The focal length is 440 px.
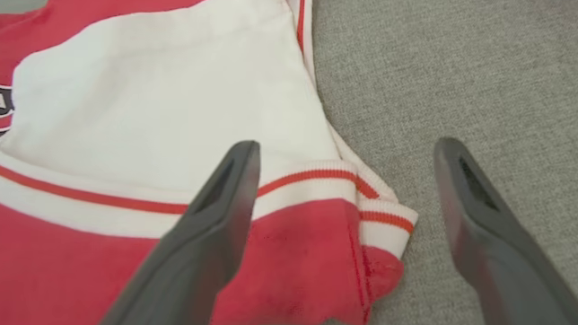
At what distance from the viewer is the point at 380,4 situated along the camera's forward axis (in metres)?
0.199

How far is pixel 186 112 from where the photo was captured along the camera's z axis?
18.0cm

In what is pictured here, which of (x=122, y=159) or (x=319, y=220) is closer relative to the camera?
(x=319, y=220)

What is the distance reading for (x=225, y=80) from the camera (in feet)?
0.601

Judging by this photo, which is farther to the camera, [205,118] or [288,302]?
[205,118]

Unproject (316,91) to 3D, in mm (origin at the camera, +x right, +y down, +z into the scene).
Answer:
(11, -28, 171)

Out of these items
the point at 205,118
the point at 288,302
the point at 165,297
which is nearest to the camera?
the point at 165,297

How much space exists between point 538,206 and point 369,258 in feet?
0.180

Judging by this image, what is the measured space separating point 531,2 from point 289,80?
0.108m

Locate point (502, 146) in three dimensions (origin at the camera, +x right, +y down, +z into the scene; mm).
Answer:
(72, -5, 142)

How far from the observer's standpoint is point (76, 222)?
0.166 m

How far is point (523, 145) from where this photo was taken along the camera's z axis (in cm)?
14.0

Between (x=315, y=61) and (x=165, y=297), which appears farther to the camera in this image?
(x=315, y=61)

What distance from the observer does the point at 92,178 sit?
0.175 meters

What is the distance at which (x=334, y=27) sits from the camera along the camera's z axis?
7.91 inches

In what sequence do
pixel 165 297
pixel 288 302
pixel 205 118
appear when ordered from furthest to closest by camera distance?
pixel 205 118 → pixel 288 302 → pixel 165 297

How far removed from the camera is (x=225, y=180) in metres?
0.098

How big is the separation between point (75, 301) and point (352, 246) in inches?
3.47

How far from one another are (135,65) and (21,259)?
3.27 inches

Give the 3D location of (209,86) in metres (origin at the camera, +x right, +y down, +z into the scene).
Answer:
(-0.032, -0.031, 0.183)

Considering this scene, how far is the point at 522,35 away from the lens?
0.161m

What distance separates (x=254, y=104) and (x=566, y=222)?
0.114 meters
